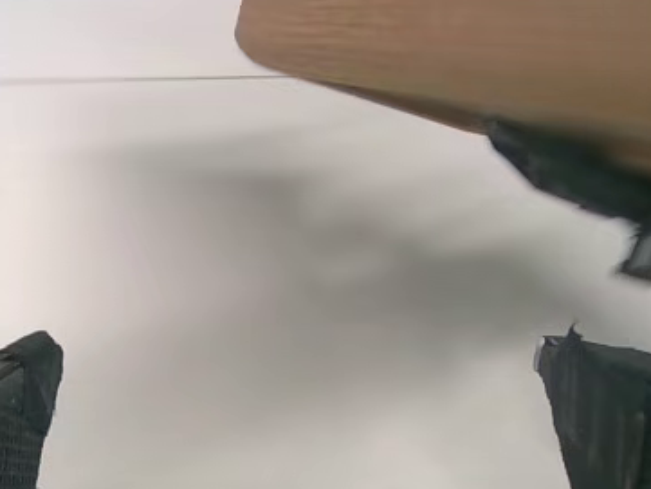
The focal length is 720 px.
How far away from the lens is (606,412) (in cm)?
8.8

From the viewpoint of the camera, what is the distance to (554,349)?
0.111m

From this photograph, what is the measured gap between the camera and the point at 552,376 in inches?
4.35

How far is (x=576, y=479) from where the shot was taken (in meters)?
0.096

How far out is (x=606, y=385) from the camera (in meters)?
0.089

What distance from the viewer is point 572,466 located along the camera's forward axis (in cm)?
9.8

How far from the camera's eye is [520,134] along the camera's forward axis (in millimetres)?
181

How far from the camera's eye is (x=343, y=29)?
0.577 feet
